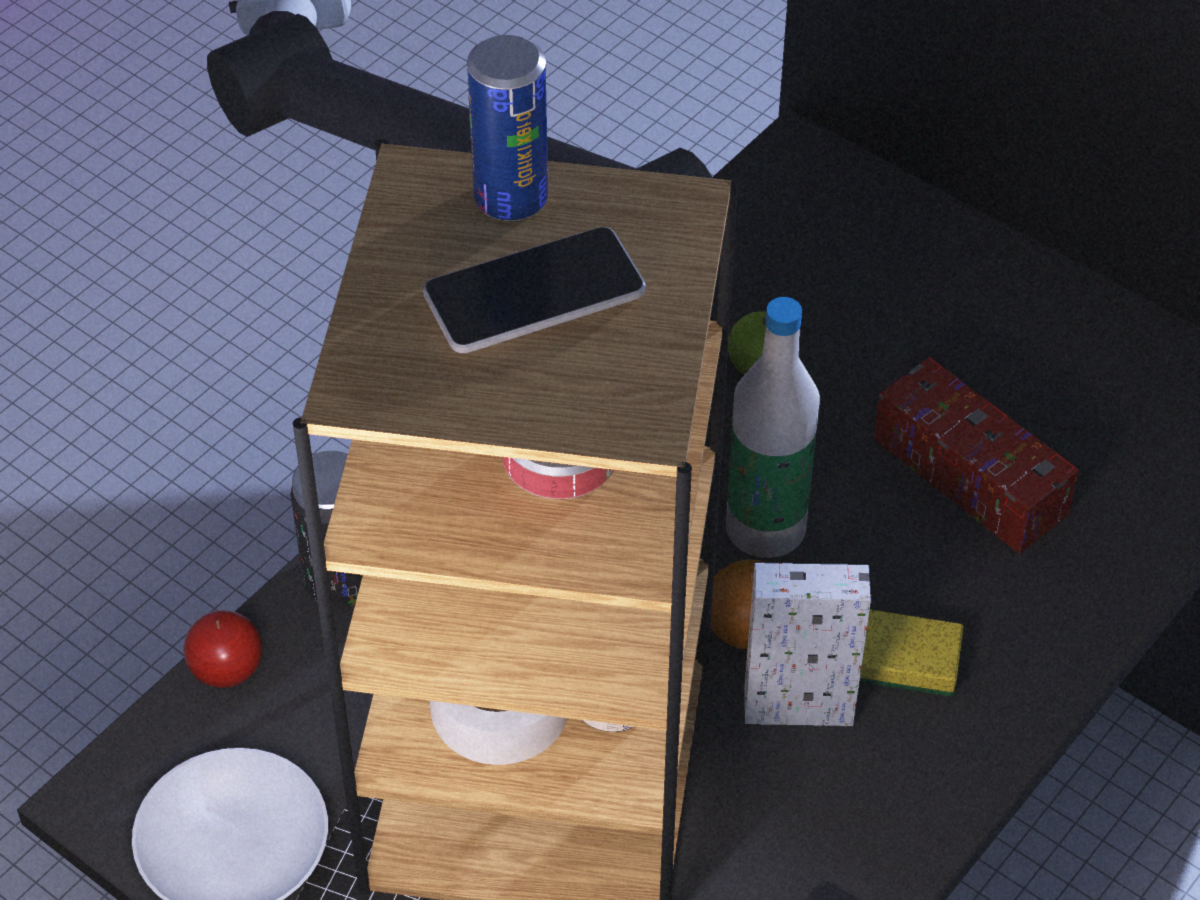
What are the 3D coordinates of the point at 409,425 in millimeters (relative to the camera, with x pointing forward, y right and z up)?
(1689, -126, 16)

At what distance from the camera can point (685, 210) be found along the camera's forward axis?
181.6 cm

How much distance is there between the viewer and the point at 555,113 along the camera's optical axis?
144.85 inches

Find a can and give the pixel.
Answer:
(508, 127)

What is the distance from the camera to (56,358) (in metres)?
3.378

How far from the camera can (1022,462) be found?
237.3 cm

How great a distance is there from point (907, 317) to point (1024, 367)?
0.130 m

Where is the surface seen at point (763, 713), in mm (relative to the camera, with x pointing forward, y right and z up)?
(2257, 145, -233)

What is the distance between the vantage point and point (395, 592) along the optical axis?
1.976 m

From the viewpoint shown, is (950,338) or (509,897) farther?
(950,338)

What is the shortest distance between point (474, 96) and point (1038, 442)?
85.9 cm

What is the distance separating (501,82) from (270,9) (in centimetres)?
74.0

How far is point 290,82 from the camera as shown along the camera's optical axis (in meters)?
2.267

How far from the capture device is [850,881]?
217.1 centimetres

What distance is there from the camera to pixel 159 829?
218.4 cm

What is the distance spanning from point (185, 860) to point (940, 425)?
0.802m

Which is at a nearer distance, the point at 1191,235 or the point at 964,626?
the point at 964,626

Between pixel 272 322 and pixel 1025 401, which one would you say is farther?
pixel 272 322

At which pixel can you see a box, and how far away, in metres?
[975, 454], 2.379 metres
